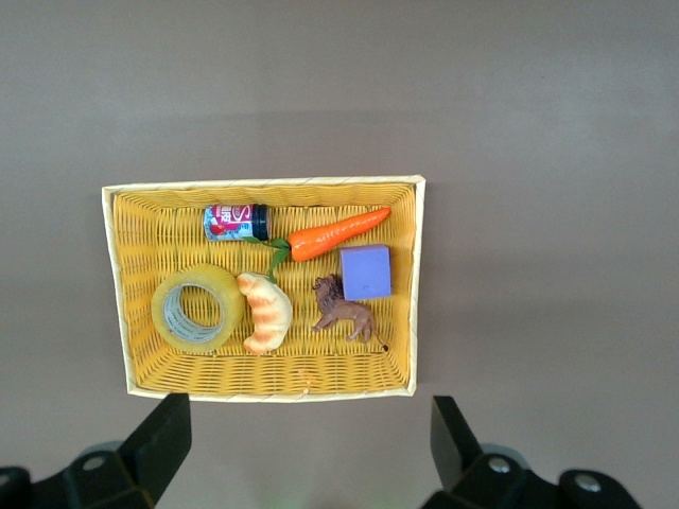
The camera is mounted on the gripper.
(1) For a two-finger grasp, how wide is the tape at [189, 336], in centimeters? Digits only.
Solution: 11.8
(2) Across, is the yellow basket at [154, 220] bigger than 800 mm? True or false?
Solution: false
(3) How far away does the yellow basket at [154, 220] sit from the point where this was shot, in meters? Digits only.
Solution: 0.559
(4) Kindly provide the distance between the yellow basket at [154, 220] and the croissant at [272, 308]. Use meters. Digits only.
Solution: 0.203
